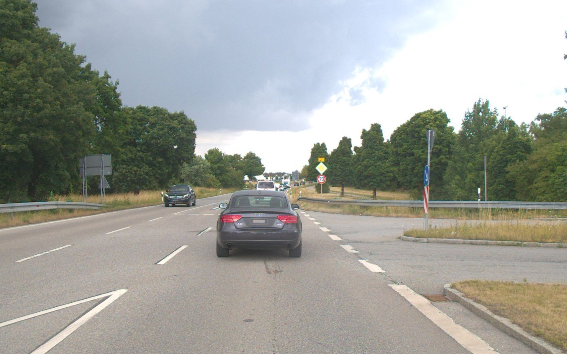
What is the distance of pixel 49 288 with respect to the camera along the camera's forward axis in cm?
791

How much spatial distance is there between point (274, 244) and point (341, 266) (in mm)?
1328

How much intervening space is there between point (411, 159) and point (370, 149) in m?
19.2

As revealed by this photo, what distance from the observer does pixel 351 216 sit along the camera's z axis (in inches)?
1087

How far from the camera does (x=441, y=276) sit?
363 inches

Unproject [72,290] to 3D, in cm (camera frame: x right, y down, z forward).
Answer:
(-305, 157, 769)

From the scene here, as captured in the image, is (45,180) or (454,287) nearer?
(454,287)

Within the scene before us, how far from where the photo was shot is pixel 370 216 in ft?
89.4

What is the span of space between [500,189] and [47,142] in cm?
2985

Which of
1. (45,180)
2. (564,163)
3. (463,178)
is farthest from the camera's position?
(463,178)

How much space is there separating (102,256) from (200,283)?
391 cm

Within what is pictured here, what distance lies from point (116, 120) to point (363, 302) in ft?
126

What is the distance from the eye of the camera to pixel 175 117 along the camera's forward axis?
204ft

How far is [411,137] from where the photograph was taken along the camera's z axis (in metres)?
56.1

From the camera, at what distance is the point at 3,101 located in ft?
84.7

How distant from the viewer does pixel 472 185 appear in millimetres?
43973

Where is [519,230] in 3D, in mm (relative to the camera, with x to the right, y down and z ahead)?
(6705, 1448, 15257)

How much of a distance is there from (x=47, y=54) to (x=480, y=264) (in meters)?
25.0

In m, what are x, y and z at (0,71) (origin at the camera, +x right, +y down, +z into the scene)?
(-13.59, -4.84, 25.53)

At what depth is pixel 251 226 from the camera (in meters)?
10.4

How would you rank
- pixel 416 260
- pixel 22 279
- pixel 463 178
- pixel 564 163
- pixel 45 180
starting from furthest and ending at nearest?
1. pixel 463 178
2. pixel 45 180
3. pixel 564 163
4. pixel 416 260
5. pixel 22 279

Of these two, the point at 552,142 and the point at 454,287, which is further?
the point at 552,142

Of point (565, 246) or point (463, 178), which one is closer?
point (565, 246)
